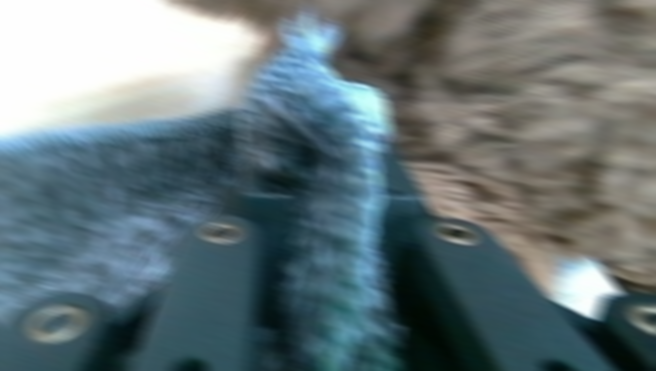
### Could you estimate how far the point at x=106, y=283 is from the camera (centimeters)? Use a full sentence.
The distance between the lens and the point at x=106, y=283 is 12.4 centimeters.

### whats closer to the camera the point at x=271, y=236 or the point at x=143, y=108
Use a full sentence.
Comparing the point at x=271, y=236 with the point at x=143, y=108, the nearer to the camera is the point at x=271, y=236.

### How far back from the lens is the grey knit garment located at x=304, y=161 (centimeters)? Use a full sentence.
In this image, the depth of the grey knit garment located at x=304, y=161 is roughly 8.9 centimeters.

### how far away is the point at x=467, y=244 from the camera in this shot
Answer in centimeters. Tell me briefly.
The point at x=467, y=244 sits 7.8 centimeters from the camera.

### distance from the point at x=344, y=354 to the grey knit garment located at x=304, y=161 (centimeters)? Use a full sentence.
The straight-line distance between the point at x=344, y=354 and the grey knit garment located at x=304, y=161 is 3.5 centimeters.

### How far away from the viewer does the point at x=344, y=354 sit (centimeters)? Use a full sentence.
The distance between the lens and the point at x=344, y=354 is 7.5 centimeters.

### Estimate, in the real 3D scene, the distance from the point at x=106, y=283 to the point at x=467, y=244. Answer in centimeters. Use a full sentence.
Measured point to point, the point at x=106, y=283 and the point at x=467, y=244 are 9.7 centimeters apart.

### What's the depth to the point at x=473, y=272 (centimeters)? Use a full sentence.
The z-distance from the camera to the point at x=473, y=272 is 7.1 centimeters.

